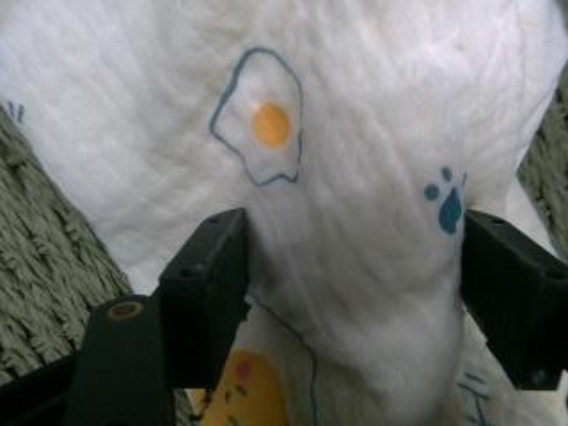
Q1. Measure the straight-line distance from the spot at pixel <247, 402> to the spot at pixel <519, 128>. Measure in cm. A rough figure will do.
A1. 9cm

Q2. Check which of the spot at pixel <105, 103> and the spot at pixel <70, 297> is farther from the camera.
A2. the spot at pixel <70, 297>

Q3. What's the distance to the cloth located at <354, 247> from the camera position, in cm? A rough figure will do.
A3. 8cm

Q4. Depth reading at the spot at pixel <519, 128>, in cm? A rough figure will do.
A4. 9cm

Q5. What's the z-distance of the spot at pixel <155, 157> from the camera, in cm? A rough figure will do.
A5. 9cm

